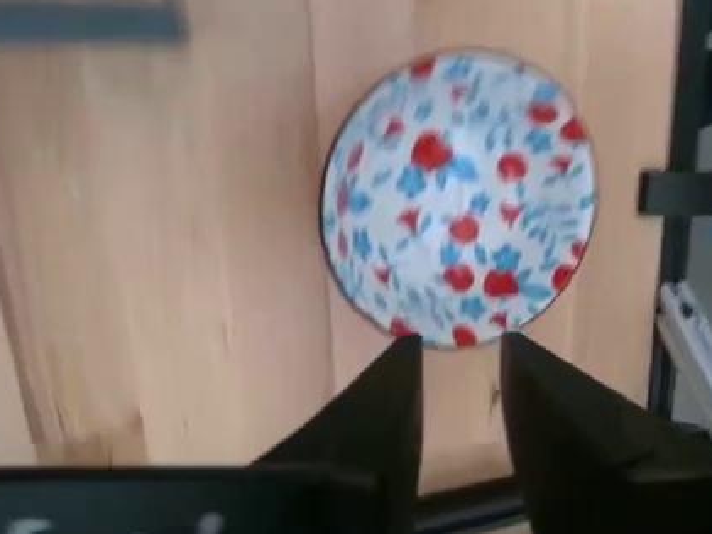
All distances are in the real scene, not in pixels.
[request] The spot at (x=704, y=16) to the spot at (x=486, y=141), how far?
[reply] 164 millimetres
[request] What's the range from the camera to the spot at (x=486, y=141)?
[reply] 231 millimetres
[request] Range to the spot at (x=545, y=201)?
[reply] 239 millimetres
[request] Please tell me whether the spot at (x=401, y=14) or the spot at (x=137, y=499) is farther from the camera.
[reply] The spot at (x=401, y=14)
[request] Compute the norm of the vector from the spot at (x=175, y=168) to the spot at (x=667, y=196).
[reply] 256 millimetres
